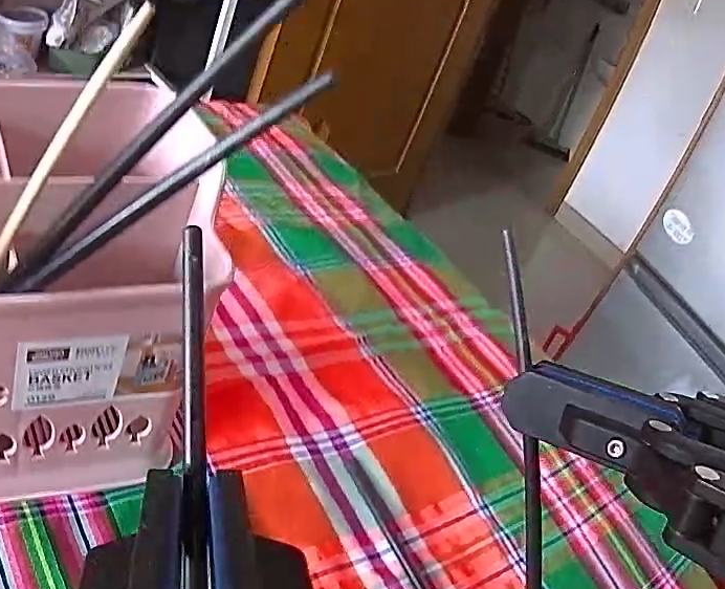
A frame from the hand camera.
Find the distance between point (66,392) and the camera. 20.6 cm
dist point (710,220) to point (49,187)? 98.2 cm
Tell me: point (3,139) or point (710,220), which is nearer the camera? Point (3,139)
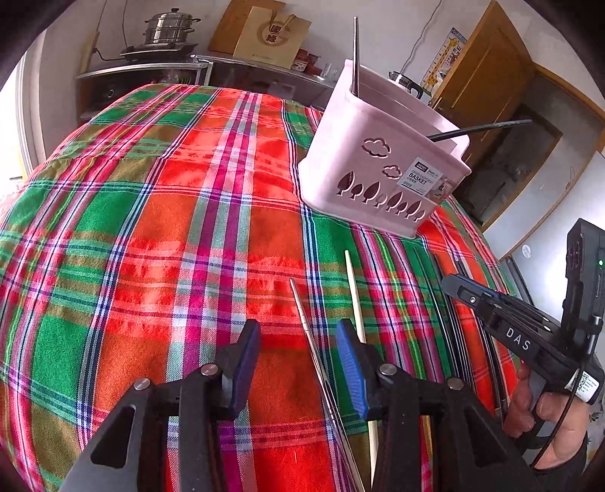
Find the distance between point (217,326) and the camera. 11.9 cm
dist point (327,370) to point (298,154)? 24.1 cm
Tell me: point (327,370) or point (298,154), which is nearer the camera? Point (327,370)
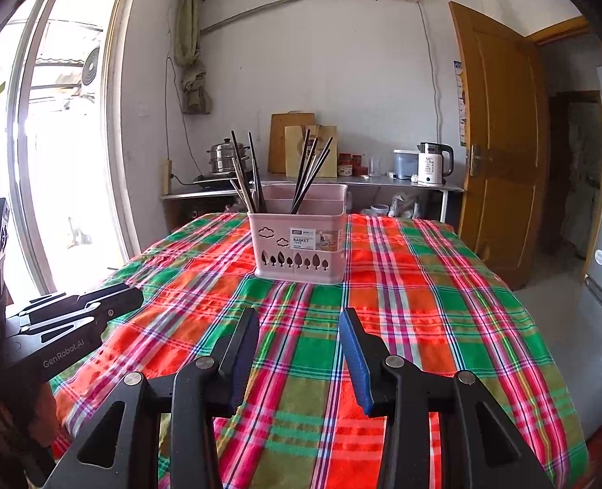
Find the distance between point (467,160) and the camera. 111.0 cm
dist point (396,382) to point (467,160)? 147.8 cm
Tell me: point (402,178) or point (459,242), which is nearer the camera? Point (459,242)
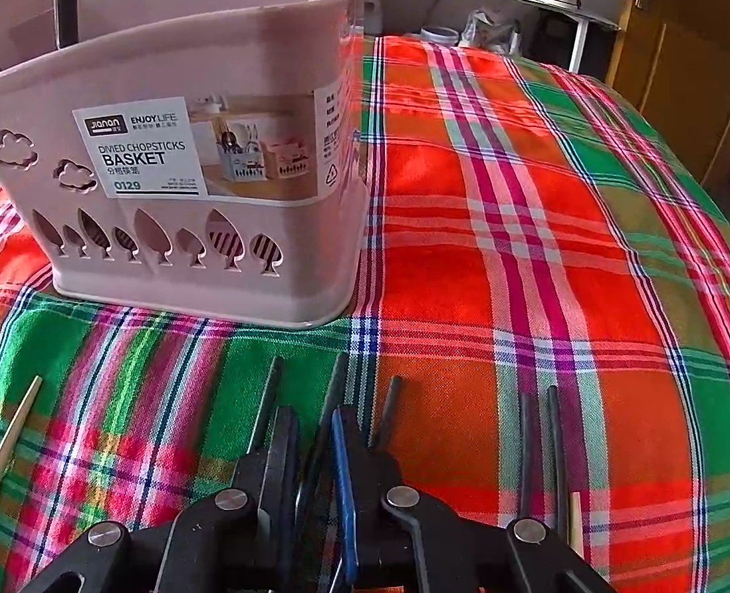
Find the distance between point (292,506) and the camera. 7.8 cm
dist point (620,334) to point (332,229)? 12.5 cm
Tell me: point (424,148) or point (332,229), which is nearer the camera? Point (332,229)
